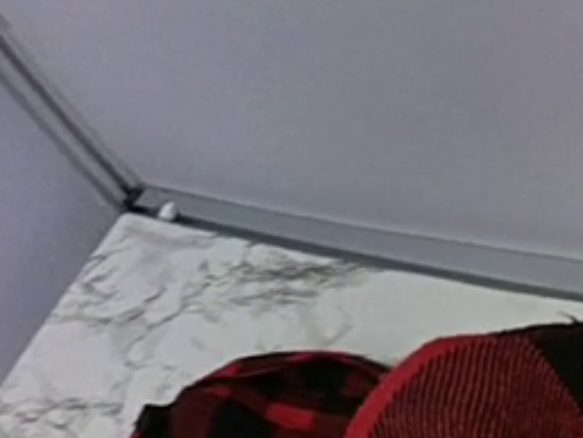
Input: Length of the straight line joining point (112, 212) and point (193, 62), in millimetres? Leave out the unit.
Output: 332
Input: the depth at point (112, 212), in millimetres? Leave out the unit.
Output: 791
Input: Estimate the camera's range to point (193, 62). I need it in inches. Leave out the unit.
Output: 19.5
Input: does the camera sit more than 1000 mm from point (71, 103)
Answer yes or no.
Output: No.
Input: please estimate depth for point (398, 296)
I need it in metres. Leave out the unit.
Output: 0.479
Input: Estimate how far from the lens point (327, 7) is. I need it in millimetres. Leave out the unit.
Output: 369
